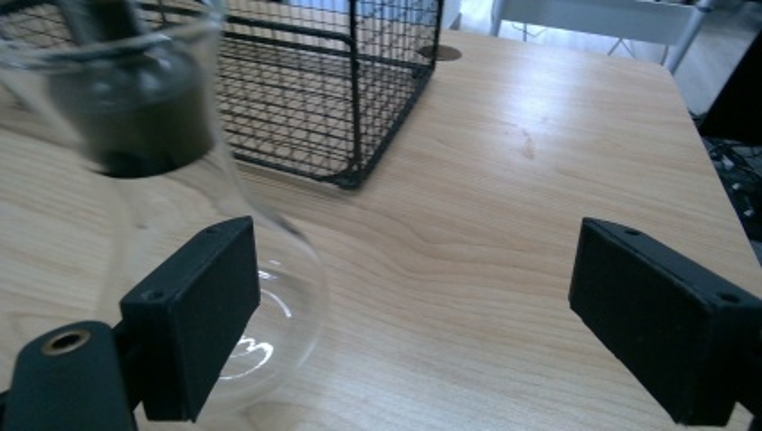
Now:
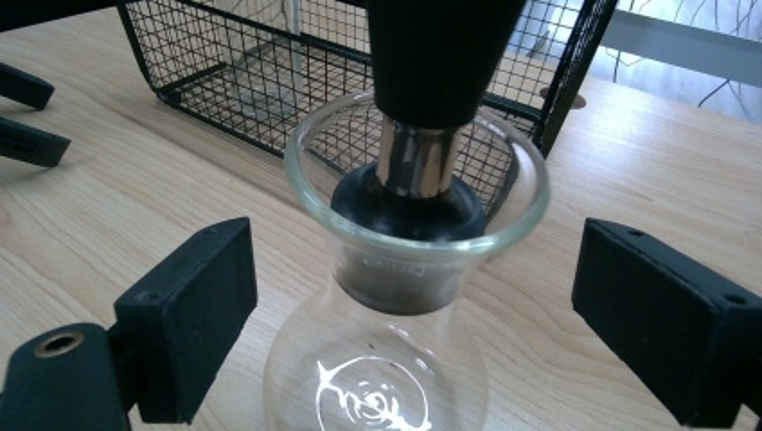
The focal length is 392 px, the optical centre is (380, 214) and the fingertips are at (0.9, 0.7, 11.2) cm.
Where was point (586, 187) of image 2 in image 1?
[456, 123]
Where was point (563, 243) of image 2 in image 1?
[432, 171]
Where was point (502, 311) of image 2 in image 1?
[368, 235]
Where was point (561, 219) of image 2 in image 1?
[432, 152]
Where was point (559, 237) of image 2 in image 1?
[429, 167]
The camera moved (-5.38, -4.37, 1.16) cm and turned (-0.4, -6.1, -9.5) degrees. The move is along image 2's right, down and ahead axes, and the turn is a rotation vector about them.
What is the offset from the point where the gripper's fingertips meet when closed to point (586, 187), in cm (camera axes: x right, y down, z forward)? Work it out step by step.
In image 1: (456, 123)
Lens distortion: small
Without the rotation = (456, 123) rotated by (0.4, 6.1, 9.5) degrees = (515, 135)
Parallax in x = 515 - 586 = -71 px
Pixels from centre = 515 - 380 = 135 px
Depth = (focal length · move right - pixels from centre · move ahead) / parallax = (392 · (-5.38) - 135 · 1.16) / (-71) = (-2108.96 - 156.6) / (-71) = -2265.56 / (-71) = 31.9 cm
Right of the camera ≈ 16.9 cm
Down from the camera ≈ -2.2 cm
Offset = (right, down, depth) - fingertips = (16.9, -2.2, 31.9) - (0.9, 0.7, 11.2) = (16.0, -2.9, 20.7) cm
Would closing now pinch that exact spot? no
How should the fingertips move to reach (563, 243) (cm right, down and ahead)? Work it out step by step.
In image 1: (432, 171)
Lens distortion: small
Without the rotation = (432, 171) rotated by (0.4, 6.1, 9.5) degrees = (482, 180)
Parallax in x = 482 - 563 = -81 px
Pixels from centre = 482 - 380 = 102 px
Depth = (focal length · move right - pixels from centre · move ahead) / parallax = (392 · (-5.38) - 102 · 1.16) / (-81) = (-2108.96 - 118.32) / (-81) = -2227.28 / (-81) = 27.5 cm
Right of the camera = (x - centre x) · depth / focal length = (563 - 380) · 27.5 / 392 = 12.8 cm
Down from the camera = (y - centre y) · depth / focal length = (243 - 214) · 27.5 / 392 = 2.0 cm
Offset = (right, down, depth) - fingertips = (12.8, 2.0, 27.5) - (0.9, 0.7, 11.2) = (11.9, 1.3, 16.3) cm
Would closing now pinch that exact spot? no
